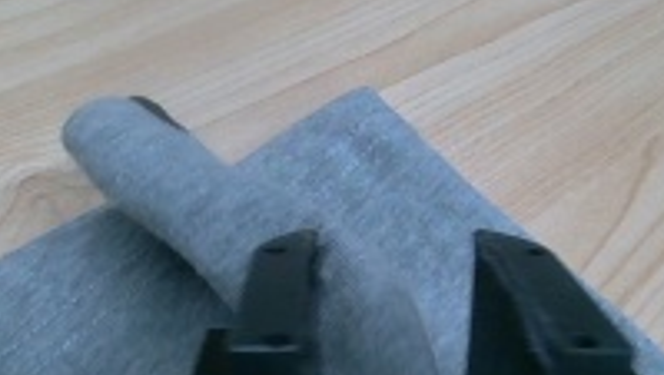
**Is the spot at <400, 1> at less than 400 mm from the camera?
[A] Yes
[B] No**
[A] Yes

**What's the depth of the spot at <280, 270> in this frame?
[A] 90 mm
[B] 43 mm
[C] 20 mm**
[A] 90 mm

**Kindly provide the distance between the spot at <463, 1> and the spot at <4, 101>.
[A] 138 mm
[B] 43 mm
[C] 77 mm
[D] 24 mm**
[A] 138 mm

